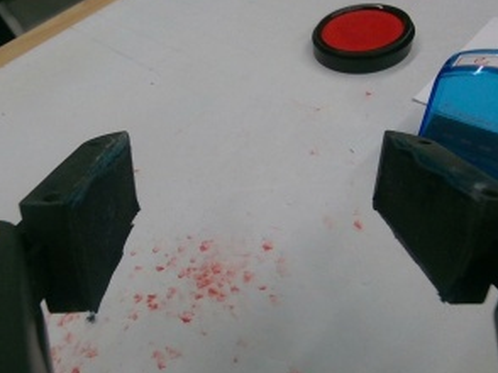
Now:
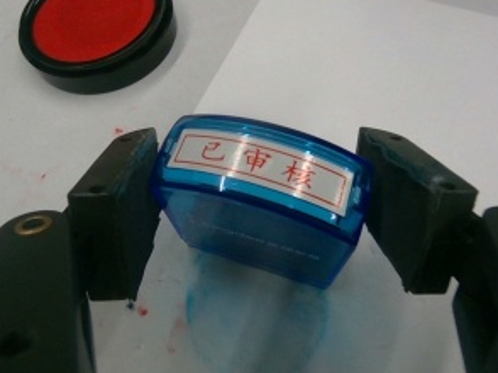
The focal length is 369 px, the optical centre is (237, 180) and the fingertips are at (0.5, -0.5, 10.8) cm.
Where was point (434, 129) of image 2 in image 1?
out of view
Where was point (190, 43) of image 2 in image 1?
[421, 54]
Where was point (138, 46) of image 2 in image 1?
[390, 48]
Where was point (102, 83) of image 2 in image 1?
[361, 66]
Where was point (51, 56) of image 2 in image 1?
[332, 46]
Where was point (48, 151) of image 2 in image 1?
[321, 98]
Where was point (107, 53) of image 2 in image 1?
[369, 49]
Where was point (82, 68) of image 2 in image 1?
[352, 54]
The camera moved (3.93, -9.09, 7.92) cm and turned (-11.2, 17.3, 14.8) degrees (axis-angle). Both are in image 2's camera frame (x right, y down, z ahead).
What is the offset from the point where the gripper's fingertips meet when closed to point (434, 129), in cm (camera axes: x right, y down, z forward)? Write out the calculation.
Same point in image 1: out of view, so can't triangulate
Depth ≈ 14.2 cm
Right of the camera = (x − centre x) × depth ÷ focal length = (434 − 237) × 14.2 ÷ 369 = 7.6 cm
Down from the camera = (y − centre y) × depth ÷ focal length = (129 − 180) × 14.2 ÷ 369 = -2.0 cm
From the fingertips = (right, down, depth) − fingertips = (7.6, -2.0, 14.2) − (0.5, -0.5, 10.8) = (7.1, -1.5, 3.4) cm
Between the fingers? no
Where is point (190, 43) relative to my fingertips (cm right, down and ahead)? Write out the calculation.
Same point in image 1: (421, 54)
Lens distortion: small
Without the rotation = (421, 54) rotated by (11.2, -17.3, -14.8) degrees = (262, -48)
Shift in y = -48 − 43 = -91 px
Pixels from centre = -48 − 180 = -228 px
Depth = (focal length × move down − pixels from centre × move ahead) ÷ shift = (369 × (-9.09) − (-228) × 7.92) ÷ (-91) = (-3354.21 − (-1805.76)) ÷ (-91) = -1548.45 ÷ (-91) = 17.0 cm
Right of the camera = (x − centre x) × depth ÷ focal length = (190 − 237) × 17.0 ÷ 369 = -2.2 cm
Down from the camera = (y − centre y) × depth ÷ focal length = (43 − 180) × 17.0 ÷ 369 = -6.3 cm
From the fingertips = (right, down, depth) − fingertips = (-2.2, -6.3, 17.0) − (0.5, -0.5, 10.8) = (-2.7, -5.8, 6.2) cm
Between the fingers? no
